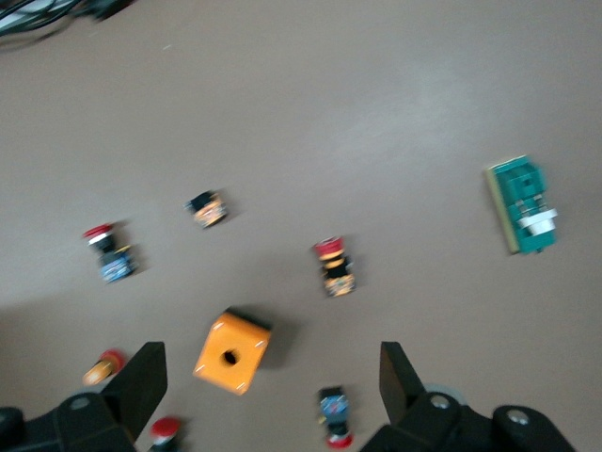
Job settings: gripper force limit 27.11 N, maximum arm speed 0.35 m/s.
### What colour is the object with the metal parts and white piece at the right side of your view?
It is teal, with a pale yellowish base.

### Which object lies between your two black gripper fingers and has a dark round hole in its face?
The orange box-like object lies between the fingers, a little further forward.

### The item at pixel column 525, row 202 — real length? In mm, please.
123

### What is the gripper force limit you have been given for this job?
27.11 N

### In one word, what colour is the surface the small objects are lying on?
Grey

